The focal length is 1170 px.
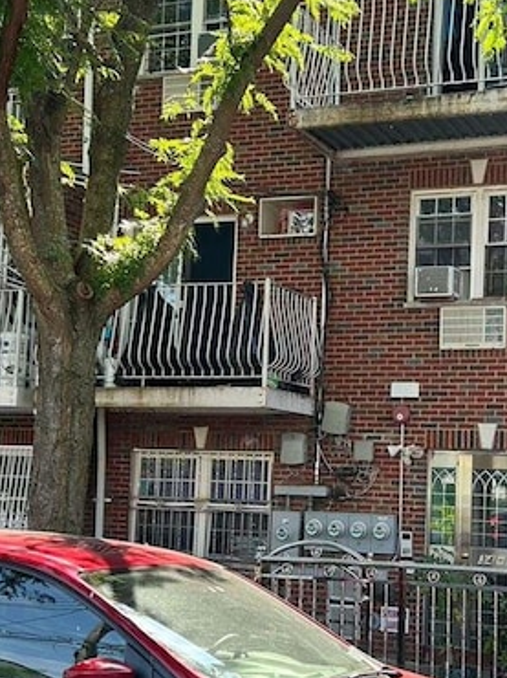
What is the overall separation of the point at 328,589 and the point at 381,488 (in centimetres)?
292

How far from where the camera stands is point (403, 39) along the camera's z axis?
477 inches

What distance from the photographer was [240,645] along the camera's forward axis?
4745mm

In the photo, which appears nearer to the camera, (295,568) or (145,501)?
(295,568)

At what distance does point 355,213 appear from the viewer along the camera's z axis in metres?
12.7

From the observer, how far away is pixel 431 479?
12.0 metres

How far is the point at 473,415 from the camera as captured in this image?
38.7 feet

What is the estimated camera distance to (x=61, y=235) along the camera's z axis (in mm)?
8032

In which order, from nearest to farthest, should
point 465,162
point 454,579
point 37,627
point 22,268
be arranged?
1. point 37,627
2. point 22,268
3. point 454,579
4. point 465,162

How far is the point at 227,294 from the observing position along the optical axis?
1262 cm

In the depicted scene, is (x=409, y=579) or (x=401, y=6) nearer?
(x=409, y=579)

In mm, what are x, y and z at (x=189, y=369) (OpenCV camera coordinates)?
(-659, 318, 12242)

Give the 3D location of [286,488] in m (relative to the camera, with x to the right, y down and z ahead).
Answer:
(0.35, 1.59, 12.43)

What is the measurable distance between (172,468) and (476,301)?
12.9ft

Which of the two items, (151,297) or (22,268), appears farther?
(151,297)

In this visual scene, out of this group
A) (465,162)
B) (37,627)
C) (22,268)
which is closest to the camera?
(37,627)

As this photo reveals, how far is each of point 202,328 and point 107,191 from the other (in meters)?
4.19

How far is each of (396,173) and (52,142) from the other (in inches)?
203

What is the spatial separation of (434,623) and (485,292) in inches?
167

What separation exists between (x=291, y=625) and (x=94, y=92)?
27.7 feet

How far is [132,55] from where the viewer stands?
8.40 metres

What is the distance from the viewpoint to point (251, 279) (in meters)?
13.1

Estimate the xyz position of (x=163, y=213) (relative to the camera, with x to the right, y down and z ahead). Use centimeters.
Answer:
(-66, -93, 885)
